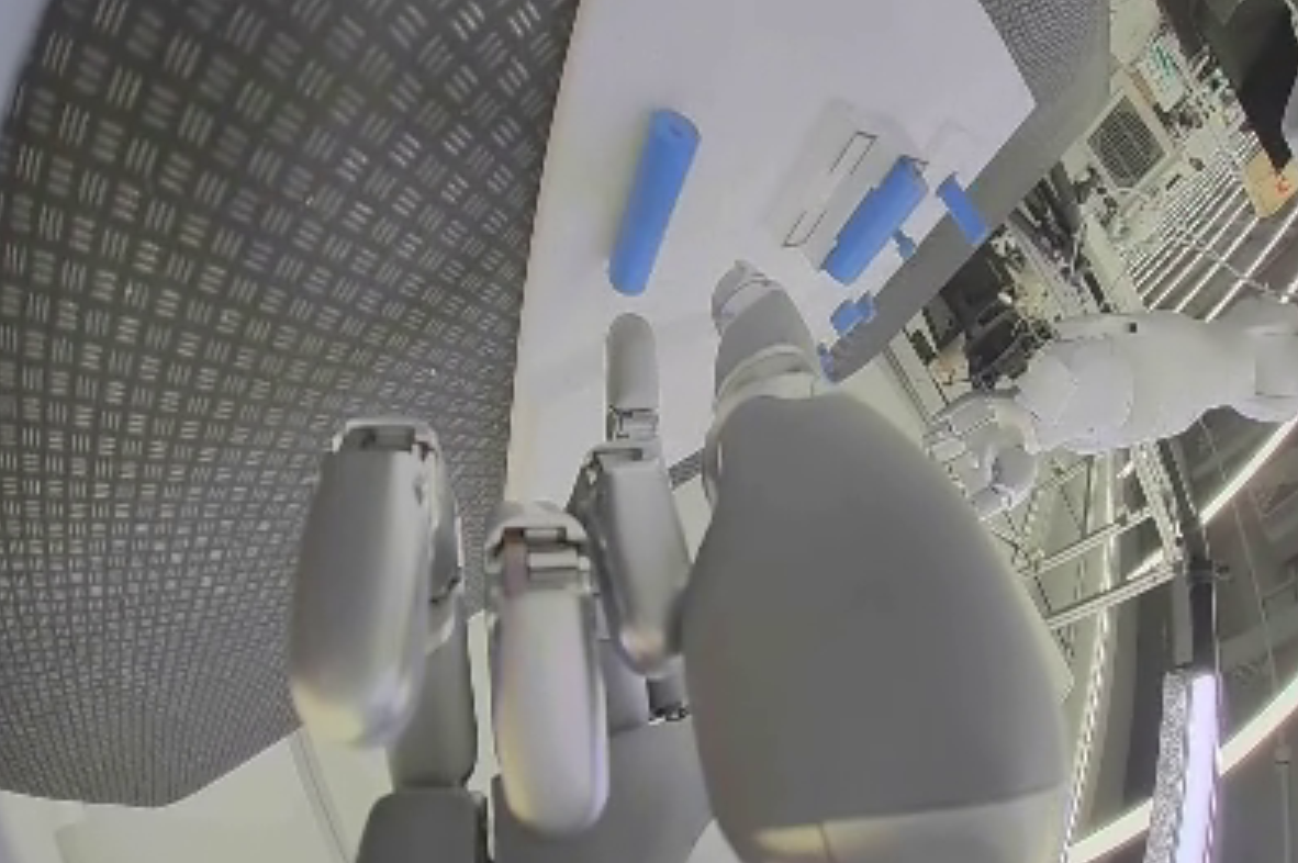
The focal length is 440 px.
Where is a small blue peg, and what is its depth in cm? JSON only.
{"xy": [653, 195], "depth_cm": 11.4}
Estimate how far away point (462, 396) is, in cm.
15.6
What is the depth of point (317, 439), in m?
0.114
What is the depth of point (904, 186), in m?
0.180
